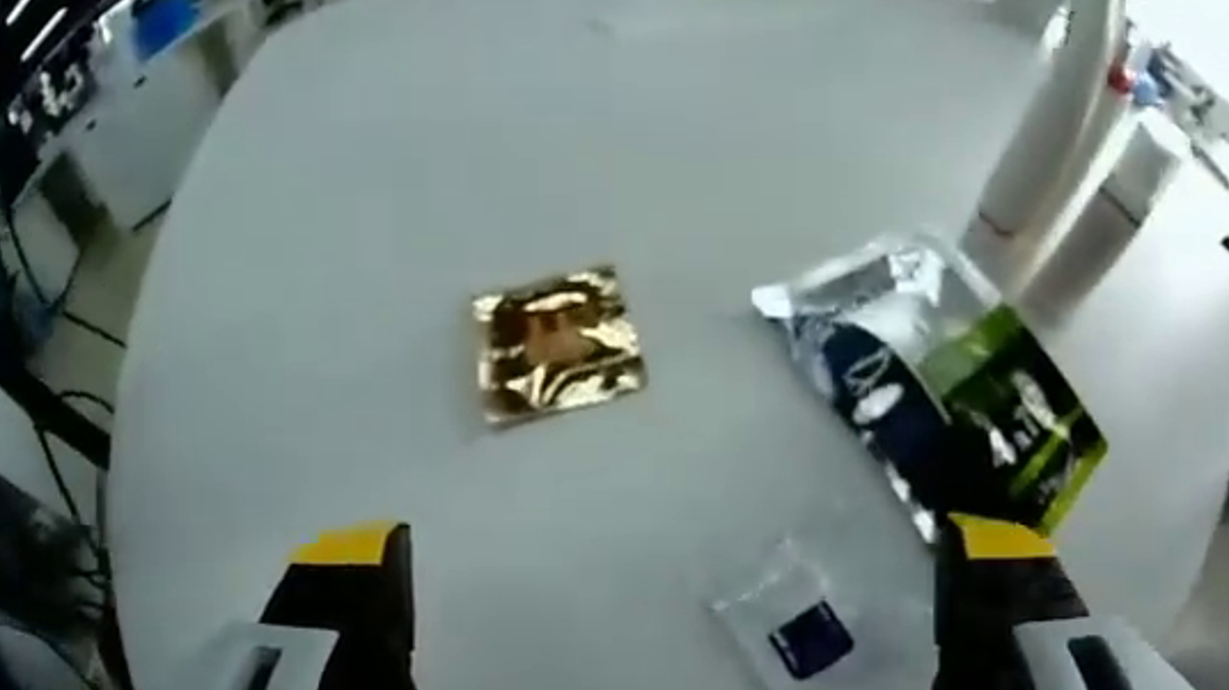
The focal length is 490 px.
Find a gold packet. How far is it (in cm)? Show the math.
Pixel: (558, 340)
Edges: (481, 363), (632, 326)
Apparent size = sqrt((632 - 481)^2 + (363 - 326)^2) = 155 px
True size: about 6.3 cm
Depth = focal length * true size / apparent size = 490 * 6.3 / 155 = 19.9 cm
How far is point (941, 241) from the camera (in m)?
0.226
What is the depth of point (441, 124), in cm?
28.7
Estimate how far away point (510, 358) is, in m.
0.185
